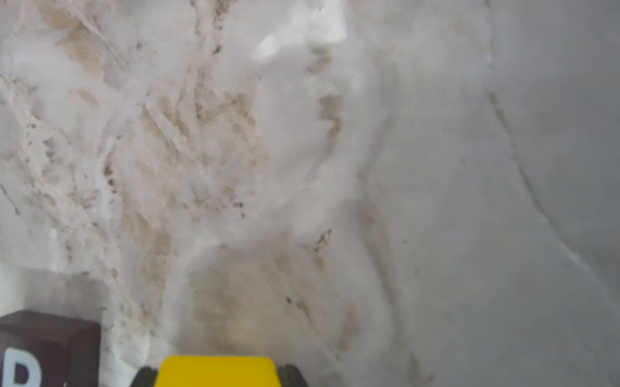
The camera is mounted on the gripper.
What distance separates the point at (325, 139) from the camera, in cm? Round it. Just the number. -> 10
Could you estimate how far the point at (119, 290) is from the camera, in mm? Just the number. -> 106
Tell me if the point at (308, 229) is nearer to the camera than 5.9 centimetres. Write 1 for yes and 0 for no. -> 0
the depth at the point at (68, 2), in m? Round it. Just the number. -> 0.11
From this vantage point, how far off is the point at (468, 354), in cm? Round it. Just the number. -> 10
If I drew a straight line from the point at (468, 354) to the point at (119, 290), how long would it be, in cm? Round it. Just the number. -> 9
